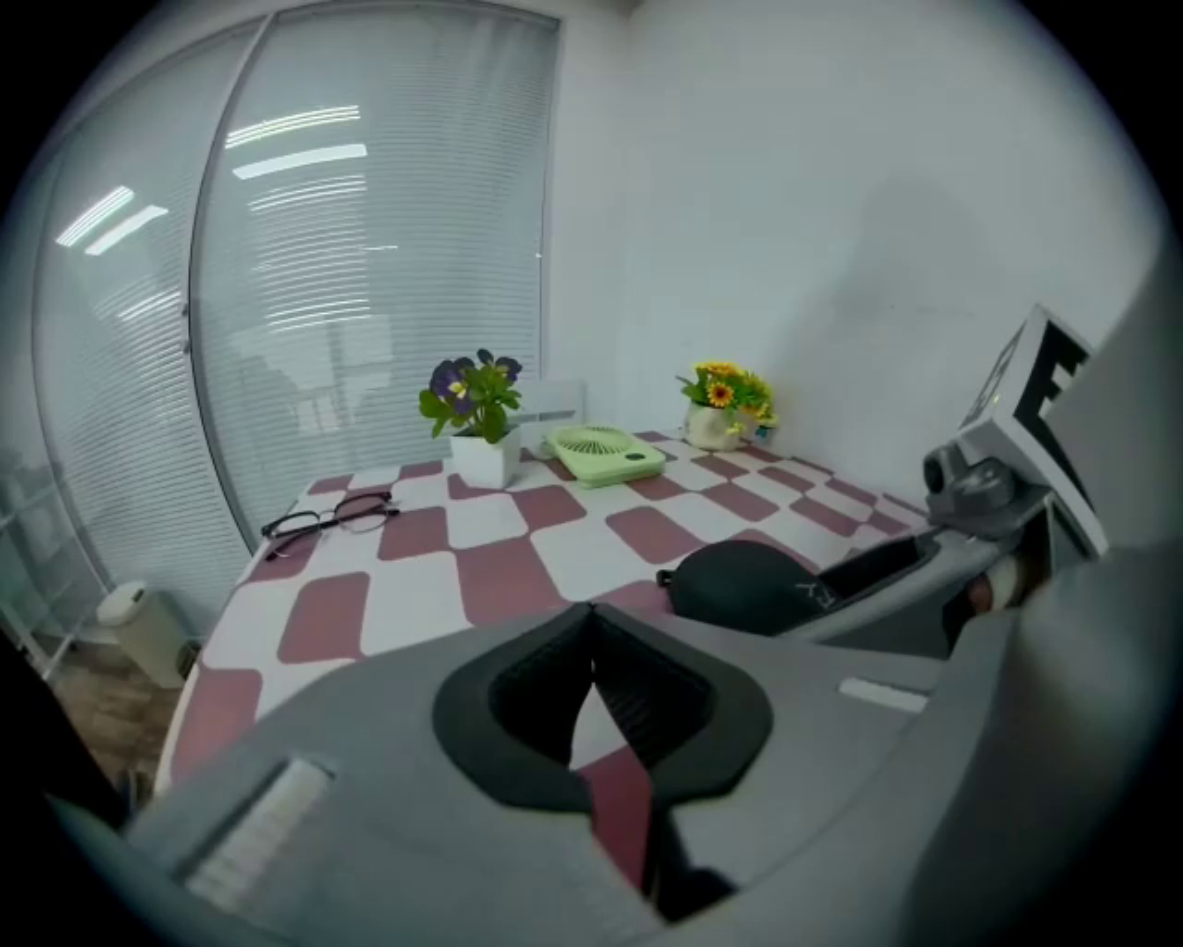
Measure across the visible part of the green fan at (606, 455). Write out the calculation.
Actual span ~ 14.5 cm
Edge pixels: (553, 455), (664, 455)
Span in the image = 664 - 553 = 111 px
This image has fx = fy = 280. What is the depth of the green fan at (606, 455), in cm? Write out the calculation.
Depth = focal length * actual span / span in the image = 280 * 14.5 / 111 = 36.6 cm
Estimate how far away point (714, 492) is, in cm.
32.6
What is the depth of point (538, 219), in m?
0.656
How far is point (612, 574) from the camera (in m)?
0.198
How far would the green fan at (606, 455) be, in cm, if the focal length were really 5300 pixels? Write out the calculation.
Depth = focal length * actual span / span in the image = 5300 * 14.5 / 111 = 692.3 cm
